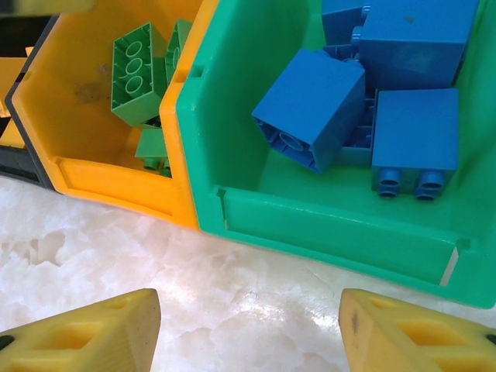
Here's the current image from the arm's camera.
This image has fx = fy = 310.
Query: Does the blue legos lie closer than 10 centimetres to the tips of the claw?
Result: yes
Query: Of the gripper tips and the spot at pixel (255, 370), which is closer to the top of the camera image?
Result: the gripper tips
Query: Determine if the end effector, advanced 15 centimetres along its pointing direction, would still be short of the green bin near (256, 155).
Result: no
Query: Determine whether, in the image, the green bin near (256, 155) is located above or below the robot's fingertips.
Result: above
